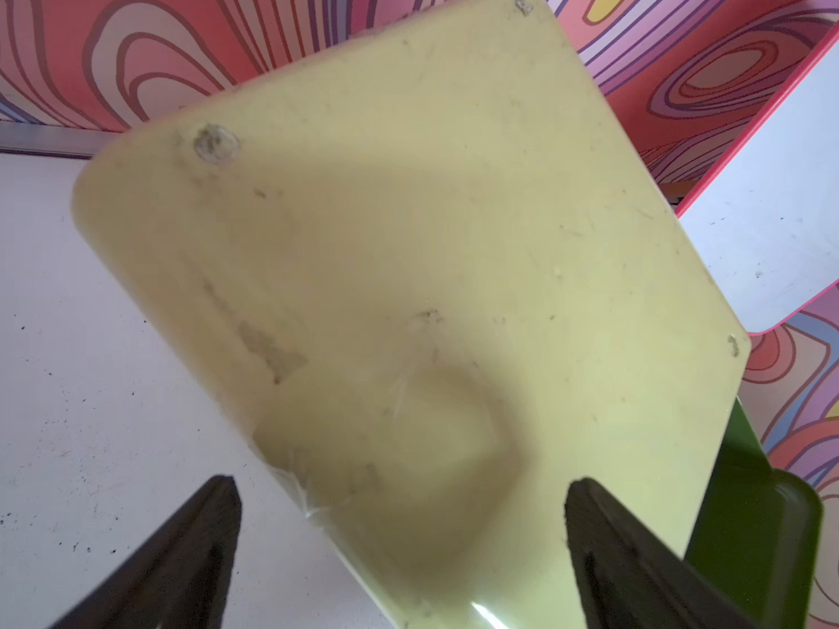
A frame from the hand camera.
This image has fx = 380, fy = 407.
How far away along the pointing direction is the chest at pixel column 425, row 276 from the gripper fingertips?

Estimated 0.033 m.

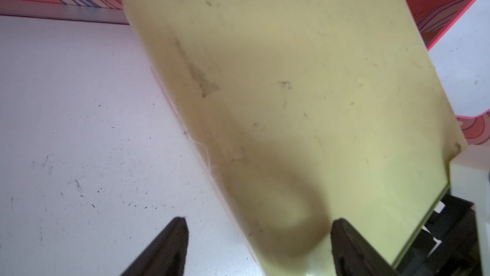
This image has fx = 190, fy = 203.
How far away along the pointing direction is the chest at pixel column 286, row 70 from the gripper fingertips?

Estimated 0.040 m.

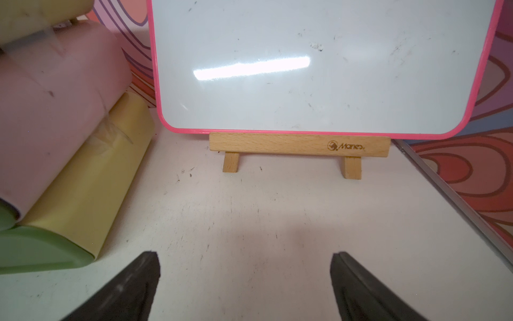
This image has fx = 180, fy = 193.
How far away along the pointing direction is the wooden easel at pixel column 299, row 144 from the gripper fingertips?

Estimated 0.133 m.

